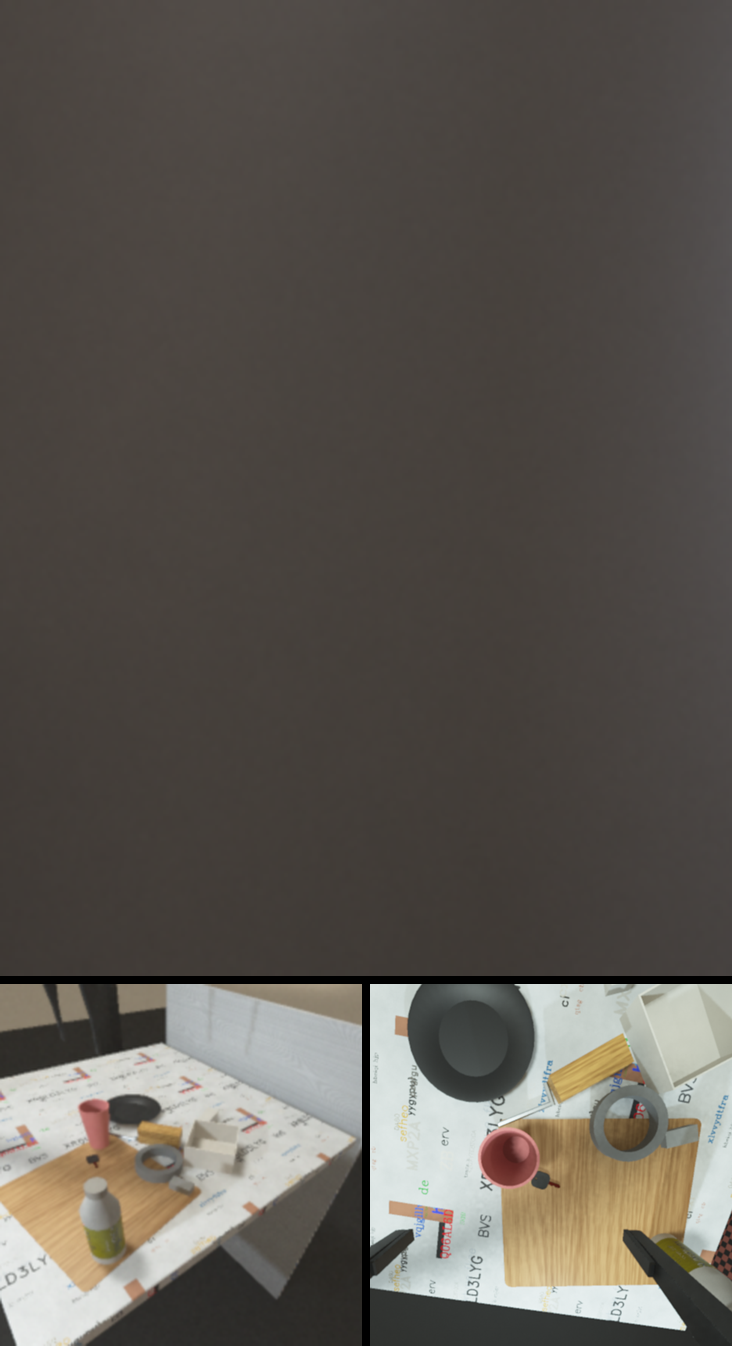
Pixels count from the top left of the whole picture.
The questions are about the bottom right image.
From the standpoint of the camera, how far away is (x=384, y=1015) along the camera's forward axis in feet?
0.914

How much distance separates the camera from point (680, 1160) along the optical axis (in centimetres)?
34.6

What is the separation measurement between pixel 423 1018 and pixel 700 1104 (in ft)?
1.314

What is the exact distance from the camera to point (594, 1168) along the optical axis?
13.25 inches

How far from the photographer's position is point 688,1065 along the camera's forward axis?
0.321 m

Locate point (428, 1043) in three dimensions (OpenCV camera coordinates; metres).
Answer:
(-0.163, -0.159, 0.280)

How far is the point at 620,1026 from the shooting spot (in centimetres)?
30.7

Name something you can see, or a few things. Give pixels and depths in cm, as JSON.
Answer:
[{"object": "bottle", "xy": [705, 1275], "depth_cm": 26.5}, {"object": "plate", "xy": [471, 1032], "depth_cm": 28.8}, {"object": "block", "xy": [590, 1068], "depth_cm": 27.5}, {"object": "cup", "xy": [508, 1158], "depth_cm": 31.9}, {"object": "hex key", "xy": [532, 1110], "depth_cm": 30.8}]

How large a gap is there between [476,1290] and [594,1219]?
0.784ft

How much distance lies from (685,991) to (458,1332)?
200.0 cm

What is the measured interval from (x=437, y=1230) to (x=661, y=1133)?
372 mm

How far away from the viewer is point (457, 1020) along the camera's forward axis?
28.4cm

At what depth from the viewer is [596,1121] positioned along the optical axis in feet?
0.987

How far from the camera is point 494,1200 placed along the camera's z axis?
33.3cm

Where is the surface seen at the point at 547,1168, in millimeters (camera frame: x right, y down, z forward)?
(-6, 6, 330)
